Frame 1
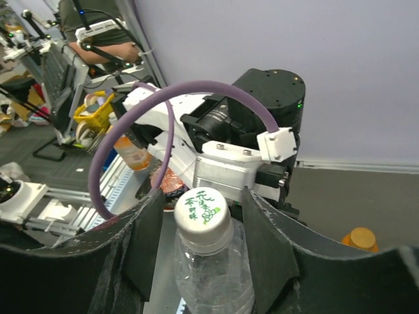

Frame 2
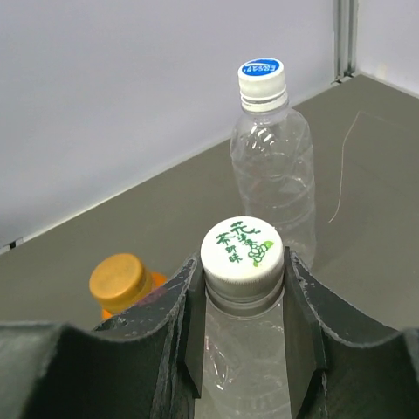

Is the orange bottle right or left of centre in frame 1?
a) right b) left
a) right
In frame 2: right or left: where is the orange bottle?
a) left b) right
a) left
